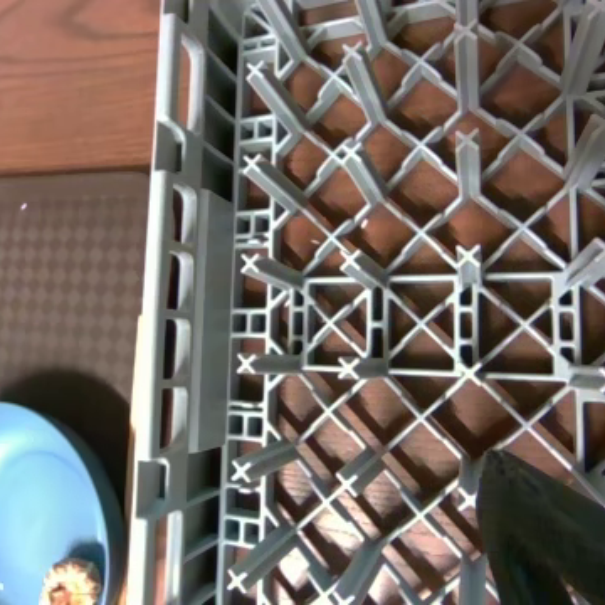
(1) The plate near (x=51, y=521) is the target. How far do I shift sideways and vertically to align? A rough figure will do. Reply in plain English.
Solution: The planar move that aligns the end effector with the plate is 0.14 meters to the left and 0.26 meters down.
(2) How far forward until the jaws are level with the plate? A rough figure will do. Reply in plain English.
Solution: The approach-axis offset between the TCP and the plate is 0.24 meters.
